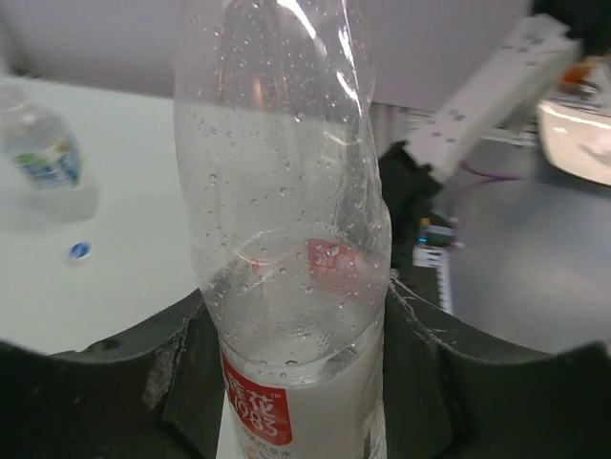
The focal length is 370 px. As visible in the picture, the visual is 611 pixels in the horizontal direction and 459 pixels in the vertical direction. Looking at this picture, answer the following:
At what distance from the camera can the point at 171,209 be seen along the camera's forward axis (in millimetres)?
573

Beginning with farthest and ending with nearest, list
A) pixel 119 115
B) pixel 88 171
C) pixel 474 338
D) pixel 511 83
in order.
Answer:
pixel 119 115, pixel 88 171, pixel 511 83, pixel 474 338

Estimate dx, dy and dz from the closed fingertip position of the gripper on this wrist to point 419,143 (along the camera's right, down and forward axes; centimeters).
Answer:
(13.6, -12.4, 30.0)

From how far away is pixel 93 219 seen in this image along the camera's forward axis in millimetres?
551

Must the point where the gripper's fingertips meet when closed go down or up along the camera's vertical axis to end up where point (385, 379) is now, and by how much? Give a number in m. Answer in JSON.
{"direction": "down", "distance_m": 0.030}

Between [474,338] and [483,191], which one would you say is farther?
[483,191]

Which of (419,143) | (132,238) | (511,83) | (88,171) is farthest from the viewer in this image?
(88,171)

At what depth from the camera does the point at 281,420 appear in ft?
0.319

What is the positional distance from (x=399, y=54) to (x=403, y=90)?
76 mm

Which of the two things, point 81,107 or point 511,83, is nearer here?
point 511,83

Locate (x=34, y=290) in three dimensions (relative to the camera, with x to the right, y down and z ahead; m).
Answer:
(-0.358, 0.075, 0.482)

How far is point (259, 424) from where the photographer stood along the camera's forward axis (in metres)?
0.100

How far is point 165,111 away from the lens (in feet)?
2.310

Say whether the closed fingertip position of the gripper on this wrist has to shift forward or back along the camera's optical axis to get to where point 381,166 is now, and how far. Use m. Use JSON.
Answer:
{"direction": "forward", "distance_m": 0.328}

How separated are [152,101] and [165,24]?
141 millimetres

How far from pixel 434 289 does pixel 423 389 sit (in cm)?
46.6

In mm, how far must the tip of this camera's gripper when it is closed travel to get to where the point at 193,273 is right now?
400

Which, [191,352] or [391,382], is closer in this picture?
[191,352]

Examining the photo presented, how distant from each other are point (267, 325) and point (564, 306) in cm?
57.7

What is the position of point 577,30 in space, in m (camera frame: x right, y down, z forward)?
(0.266, -0.200, 0.367)

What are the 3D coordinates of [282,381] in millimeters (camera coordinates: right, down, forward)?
(-7, 37, 93)

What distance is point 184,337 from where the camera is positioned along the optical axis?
0.083 metres

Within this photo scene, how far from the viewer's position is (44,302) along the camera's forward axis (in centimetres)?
47.4

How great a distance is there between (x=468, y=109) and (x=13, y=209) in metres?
0.644

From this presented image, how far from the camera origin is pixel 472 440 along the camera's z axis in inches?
2.54

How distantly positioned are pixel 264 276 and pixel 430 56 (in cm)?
70.2

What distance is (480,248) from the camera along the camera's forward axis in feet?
1.878
